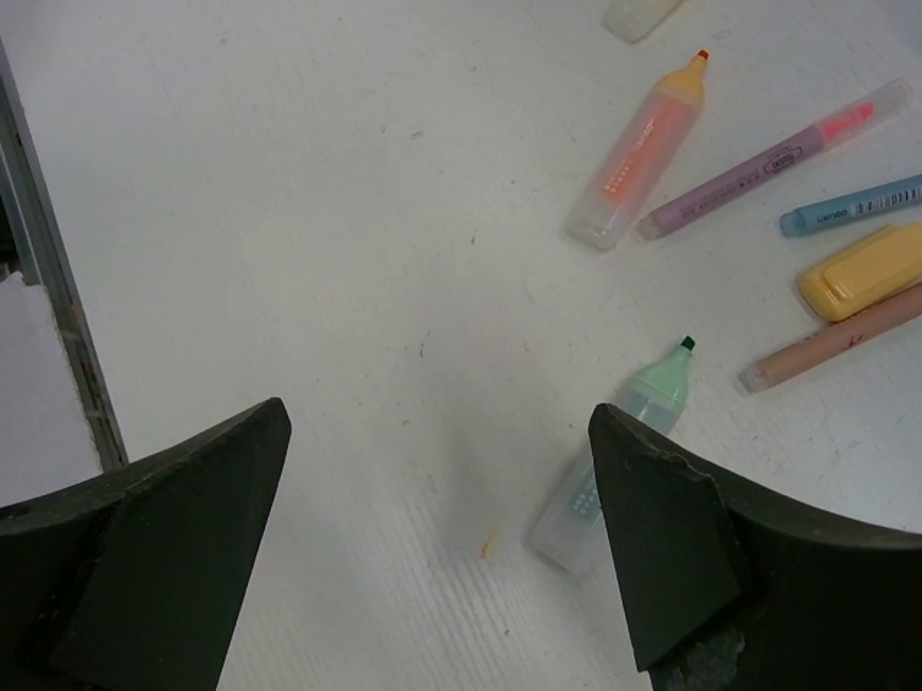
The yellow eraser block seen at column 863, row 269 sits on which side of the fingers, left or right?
right
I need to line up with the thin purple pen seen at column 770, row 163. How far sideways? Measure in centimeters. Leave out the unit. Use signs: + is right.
+13.5
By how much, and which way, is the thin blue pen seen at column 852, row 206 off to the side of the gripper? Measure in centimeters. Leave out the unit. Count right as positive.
+16.2
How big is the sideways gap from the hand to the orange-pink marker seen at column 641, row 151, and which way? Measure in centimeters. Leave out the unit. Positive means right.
+8.4
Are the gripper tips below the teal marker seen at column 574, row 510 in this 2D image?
no
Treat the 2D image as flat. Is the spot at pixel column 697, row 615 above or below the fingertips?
below
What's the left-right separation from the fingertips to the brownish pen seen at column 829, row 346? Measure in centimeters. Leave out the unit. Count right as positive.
+14.7
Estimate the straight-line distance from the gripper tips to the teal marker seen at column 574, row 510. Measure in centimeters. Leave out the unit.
9.5
